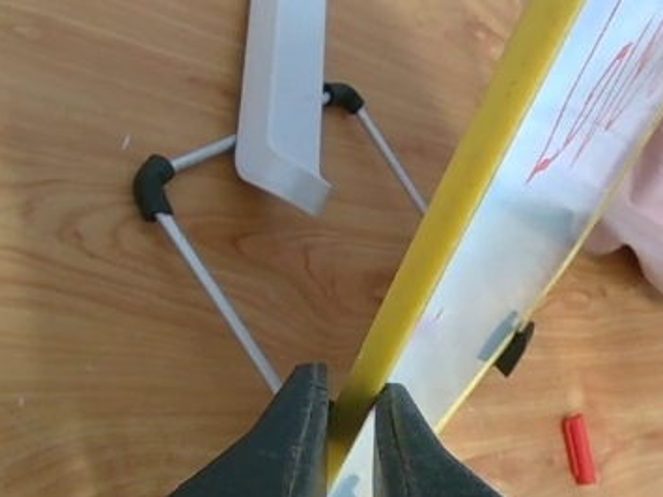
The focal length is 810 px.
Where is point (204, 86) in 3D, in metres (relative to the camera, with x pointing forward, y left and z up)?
(0.332, 0.051, 0.065)

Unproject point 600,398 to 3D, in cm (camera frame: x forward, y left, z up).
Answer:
(53.3, -18.1, -10.1)

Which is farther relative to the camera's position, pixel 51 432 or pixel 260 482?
pixel 51 432

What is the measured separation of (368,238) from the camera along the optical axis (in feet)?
1.272

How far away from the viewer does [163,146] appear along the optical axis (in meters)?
0.305

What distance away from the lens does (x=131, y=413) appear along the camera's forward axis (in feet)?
0.844

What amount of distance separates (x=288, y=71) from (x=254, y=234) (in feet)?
0.241

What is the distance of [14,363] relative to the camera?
0.764ft

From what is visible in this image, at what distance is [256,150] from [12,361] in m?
0.134

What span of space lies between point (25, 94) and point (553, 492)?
1.130 feet

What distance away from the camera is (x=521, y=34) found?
107 millimetres

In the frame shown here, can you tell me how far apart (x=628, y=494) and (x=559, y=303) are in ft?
0.443

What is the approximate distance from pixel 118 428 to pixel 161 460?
1.9 centimetres

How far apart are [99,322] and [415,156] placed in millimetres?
235

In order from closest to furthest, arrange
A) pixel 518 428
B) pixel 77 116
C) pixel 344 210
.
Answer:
pixel 77 116 < pixel 344 210 < pixel 518 428

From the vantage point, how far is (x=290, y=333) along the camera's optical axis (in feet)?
1.068

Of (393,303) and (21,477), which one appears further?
(21,477)

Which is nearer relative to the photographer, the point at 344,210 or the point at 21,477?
the point at 21,477

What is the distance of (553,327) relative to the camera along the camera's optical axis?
51.1 cm

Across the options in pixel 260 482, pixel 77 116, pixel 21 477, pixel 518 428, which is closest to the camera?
pixel 260 482

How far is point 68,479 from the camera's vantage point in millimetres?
234

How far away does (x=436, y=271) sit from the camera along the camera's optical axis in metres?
0.123

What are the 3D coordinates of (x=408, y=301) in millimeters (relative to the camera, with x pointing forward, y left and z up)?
(127, -12, -8)
